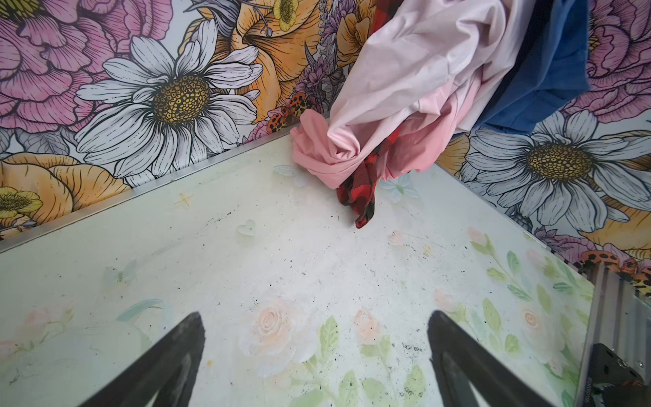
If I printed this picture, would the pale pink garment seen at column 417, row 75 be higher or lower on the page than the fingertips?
higher
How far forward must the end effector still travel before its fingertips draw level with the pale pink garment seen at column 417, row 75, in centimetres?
26.8
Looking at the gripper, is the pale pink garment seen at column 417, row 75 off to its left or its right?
right
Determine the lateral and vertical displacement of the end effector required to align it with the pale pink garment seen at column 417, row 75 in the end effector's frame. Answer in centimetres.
right by 13.3 and up by 8.6
